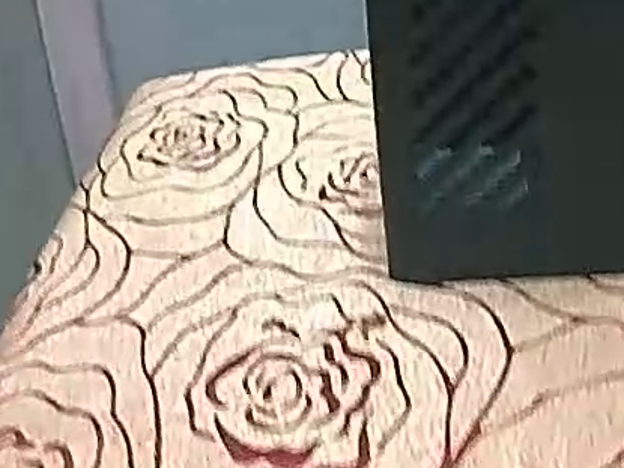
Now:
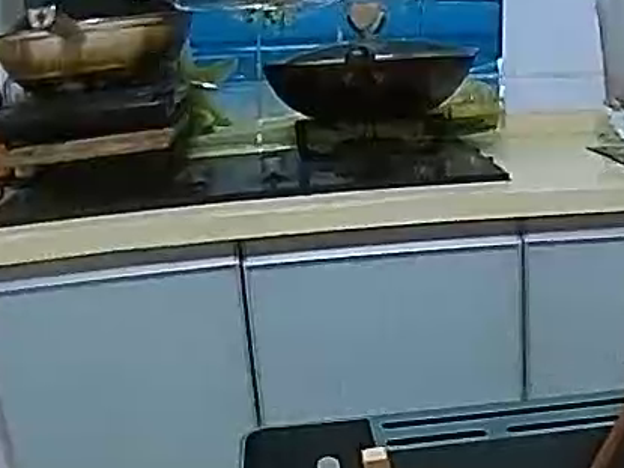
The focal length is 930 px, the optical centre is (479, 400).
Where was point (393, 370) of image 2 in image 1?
hidden
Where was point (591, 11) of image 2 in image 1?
out of view
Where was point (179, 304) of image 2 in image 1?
out of view
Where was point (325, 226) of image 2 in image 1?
out of view
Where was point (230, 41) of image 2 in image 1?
out of view
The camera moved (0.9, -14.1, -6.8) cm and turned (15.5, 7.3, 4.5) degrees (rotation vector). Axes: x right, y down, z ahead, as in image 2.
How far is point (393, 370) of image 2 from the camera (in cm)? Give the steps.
In image 1: hidden, so can't triangulate
Estimated depth ≈ 124.4 cm
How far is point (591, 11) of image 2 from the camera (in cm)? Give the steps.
In image 1: out of view, so can't triangulate
Estimated depth ≈ 163.9 cm
